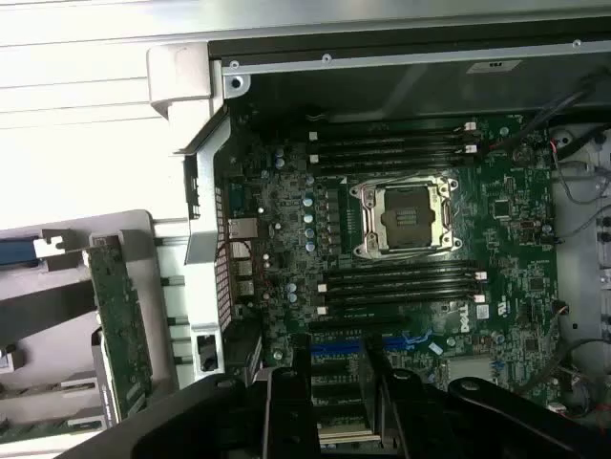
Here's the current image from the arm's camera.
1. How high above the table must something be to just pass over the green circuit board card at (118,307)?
79 mm
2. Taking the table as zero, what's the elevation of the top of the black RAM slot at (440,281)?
19 mm
